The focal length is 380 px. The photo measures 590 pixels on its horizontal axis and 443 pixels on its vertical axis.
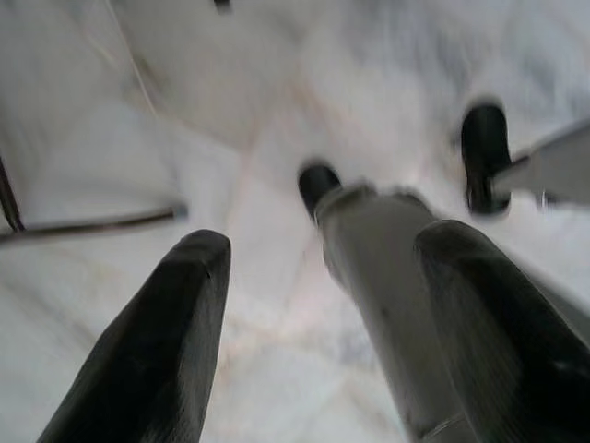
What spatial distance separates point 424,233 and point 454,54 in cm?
58.5

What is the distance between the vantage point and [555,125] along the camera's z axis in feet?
1.97

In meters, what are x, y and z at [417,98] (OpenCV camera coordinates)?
(0.188, -0.195, 0.590)

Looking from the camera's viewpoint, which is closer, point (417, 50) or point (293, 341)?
point (417, 50)

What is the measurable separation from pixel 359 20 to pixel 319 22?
6.3 centimetres

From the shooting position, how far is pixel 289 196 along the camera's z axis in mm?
613

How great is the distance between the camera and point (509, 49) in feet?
1.90

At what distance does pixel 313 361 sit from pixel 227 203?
322 mm

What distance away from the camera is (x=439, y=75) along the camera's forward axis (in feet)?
1.92

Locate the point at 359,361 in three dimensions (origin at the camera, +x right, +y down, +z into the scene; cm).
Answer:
(11.0, 25.5, 67.1)

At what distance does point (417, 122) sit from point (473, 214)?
17.0 cm

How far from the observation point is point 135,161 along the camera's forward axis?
0.60 meters

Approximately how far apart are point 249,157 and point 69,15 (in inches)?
13.75

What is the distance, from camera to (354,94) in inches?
23.14

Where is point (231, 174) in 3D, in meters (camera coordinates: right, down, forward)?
(-0.110, -0.074, 0.606)

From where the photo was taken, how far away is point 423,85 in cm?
58.7

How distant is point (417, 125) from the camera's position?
1.961 feet

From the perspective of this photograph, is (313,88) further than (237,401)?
No

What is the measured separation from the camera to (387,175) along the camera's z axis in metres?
0.61

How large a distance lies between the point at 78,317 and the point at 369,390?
0.54 m
